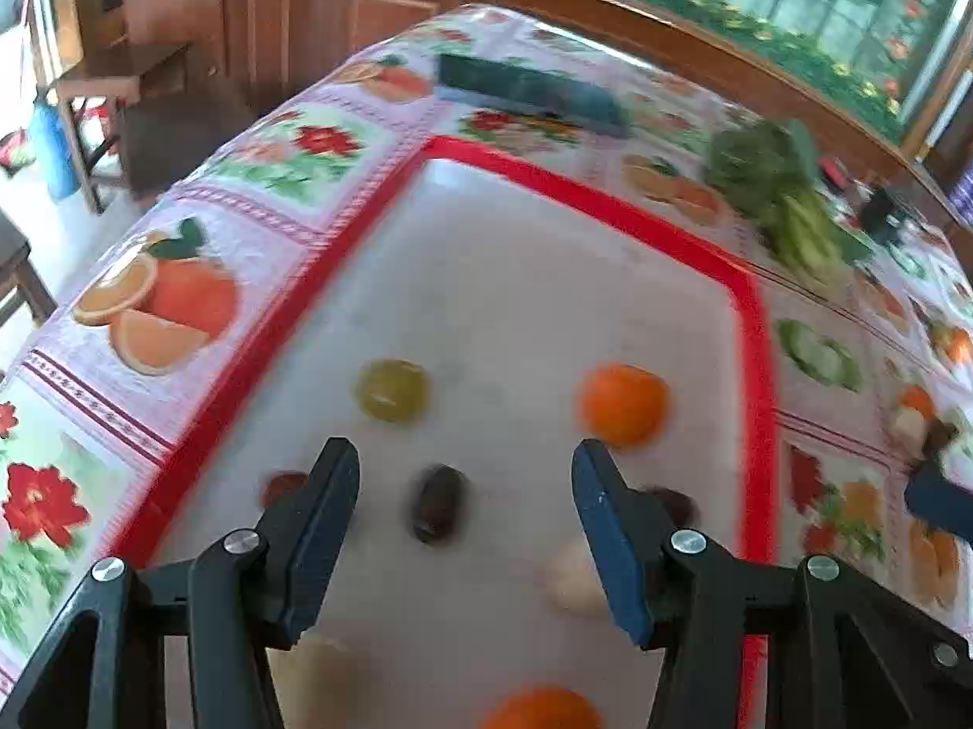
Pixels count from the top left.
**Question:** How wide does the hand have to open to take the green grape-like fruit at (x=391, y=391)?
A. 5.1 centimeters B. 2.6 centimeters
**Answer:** B

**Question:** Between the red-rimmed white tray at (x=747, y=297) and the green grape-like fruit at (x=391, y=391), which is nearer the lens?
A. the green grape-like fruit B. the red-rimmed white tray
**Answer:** A

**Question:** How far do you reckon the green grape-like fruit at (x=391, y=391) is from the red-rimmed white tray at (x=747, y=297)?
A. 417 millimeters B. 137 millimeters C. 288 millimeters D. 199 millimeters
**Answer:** D

